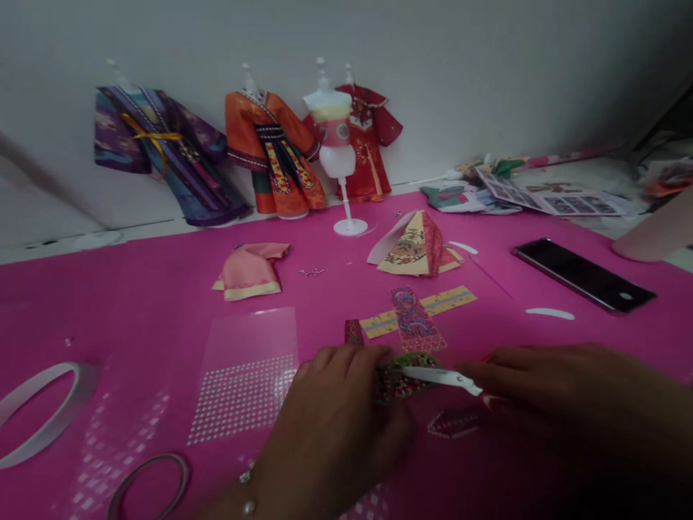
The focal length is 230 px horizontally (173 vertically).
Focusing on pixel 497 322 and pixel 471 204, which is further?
pixel 471 204

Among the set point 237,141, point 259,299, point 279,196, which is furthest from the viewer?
point 279,196

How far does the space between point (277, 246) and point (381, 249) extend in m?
0.163

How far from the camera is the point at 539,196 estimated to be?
464mm

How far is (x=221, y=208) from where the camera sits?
430mm

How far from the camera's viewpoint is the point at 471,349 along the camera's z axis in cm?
21.7

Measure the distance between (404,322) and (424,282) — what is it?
0.268ft

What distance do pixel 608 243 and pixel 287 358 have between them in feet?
1.770

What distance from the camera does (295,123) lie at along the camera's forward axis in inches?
14.12

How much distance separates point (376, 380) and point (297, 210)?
378 millimetres

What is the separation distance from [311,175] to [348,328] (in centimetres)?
35.2

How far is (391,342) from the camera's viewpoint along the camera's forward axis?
23.9 cm

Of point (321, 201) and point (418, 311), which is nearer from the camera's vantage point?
point (418, 311)

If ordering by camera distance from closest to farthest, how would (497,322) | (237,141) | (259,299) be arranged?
(497,322) < (259,299) < (237,141)

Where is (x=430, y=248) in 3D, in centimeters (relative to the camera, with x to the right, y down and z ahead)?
(12.4, -2.1, 31.8)

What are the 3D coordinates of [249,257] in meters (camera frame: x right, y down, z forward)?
(-0.135, -0.003, 0.343)

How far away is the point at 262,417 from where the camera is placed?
200mm

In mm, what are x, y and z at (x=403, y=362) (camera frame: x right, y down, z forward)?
(58, 137, 218)

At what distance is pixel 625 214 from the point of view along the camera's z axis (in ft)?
1.265

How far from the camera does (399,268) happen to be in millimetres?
314

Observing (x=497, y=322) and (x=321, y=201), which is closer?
(x=497, y=322)

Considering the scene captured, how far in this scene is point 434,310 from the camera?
10.28 inches

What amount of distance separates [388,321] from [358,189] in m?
0.365
